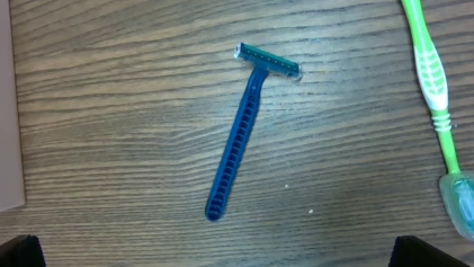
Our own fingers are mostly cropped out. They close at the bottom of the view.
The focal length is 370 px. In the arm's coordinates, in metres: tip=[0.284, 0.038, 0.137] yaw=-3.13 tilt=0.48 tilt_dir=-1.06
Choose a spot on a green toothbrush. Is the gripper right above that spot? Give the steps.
Green toothbrush: at (463, 190)
Where the gripper would land: (266, 173)
Offset right in the image ≈ 0.106 m
Offset up in the image ≈ -0.001 m
Image right, in the arm's axes = (cos(yaw), sin(yaw)) = (cos(-3.13), sin(-3.13)) = (-1.000, -0.012)
Image up, in the arm's axes = (-sin(yaw), cos(yaw)) = (0.012, -1.000)
Move = offset right * image right + offset up * image up = 0.106 * (-1.000, -0.012) + (-0.001) * (0.012, -1.000) = (-0.106, 0.000) m
New position = tip + move = (0.284, 0.038) + (-0.106, 0.000) = (0.178, 0.038) m
Length of the move = sqrt((-0.106)^2 + 0.000^2) = 0.106 m
Lined up (within 0.02 m)? 0.106 >= 0.02, so no
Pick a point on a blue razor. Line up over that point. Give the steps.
Blue razor: at (267, 62)
Where the gripper would land: (266, 173)
Offset right in the image ≈ 0.001 m
Offset up in the image ≈ 0.071 m
Image right, in the arm's axes = (cos(yaw), sin(yaw)) = (cos(-3.13), sin(-3.13)) = (-1.000, -0.012)
Image up, in the arm's axes = (-sin(yaw), cos(yaw)) = (0.012, -1.000)
Move = offset right * image right + offset up * image up = 0.001 * (-1.000, -0.012) + 0.071 * (0.012, -1.000) = (0.000, -0.071) m
New position = tip + move = (0.284, 0.038) + (0.000, -0.071) = (0.284, -0.033) m
Length of the move = sqrt(0.000^2 + (-0.071)^2) = 0.071 m
Lined up before the move (within 0.02 m)? 0.071 >= 0.02, so no
